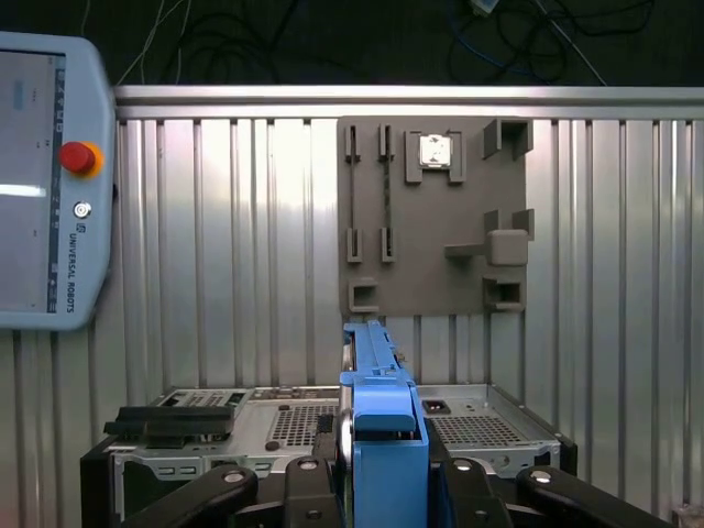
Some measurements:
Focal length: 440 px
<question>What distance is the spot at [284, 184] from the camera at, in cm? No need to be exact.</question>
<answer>48</answer>
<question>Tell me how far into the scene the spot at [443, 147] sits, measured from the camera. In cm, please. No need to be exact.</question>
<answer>47</answer>
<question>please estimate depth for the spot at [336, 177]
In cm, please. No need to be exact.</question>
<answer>48</answer>
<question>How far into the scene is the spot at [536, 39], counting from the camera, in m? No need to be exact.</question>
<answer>1.32</answer>
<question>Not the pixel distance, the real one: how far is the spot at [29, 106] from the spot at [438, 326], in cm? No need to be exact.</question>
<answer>48</answer>
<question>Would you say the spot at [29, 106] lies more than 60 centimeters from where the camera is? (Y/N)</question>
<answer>N</answer>
